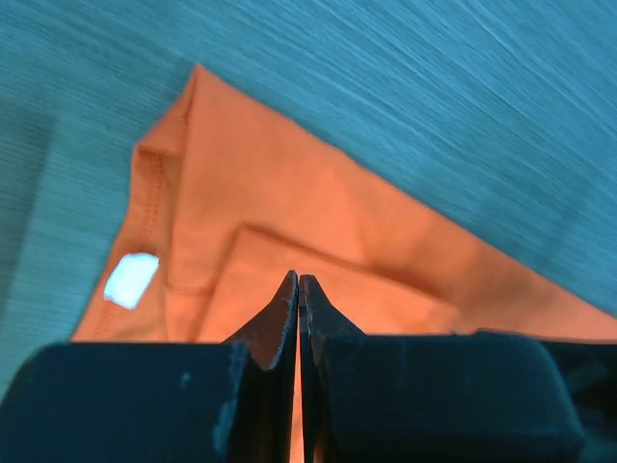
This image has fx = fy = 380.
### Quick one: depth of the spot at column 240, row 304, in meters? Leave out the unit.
0.20

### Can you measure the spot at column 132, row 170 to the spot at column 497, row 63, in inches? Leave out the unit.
8

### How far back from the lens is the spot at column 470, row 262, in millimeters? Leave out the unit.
256

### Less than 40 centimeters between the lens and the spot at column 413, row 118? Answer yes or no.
yes

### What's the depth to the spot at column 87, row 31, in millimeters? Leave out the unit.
146

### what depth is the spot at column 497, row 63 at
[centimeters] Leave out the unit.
22

